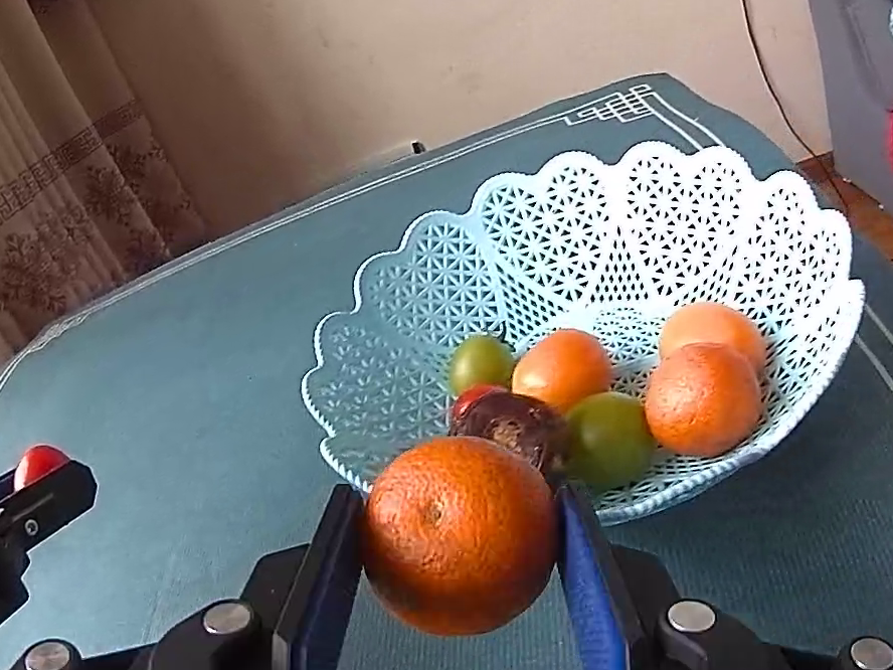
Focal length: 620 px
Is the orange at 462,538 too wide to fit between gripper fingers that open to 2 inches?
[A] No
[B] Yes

[A] No

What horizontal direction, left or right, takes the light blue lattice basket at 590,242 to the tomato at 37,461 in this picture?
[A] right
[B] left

[B] left

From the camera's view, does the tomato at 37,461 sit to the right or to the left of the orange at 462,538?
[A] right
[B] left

[B] left

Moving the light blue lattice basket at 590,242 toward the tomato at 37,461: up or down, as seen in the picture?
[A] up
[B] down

[B] down

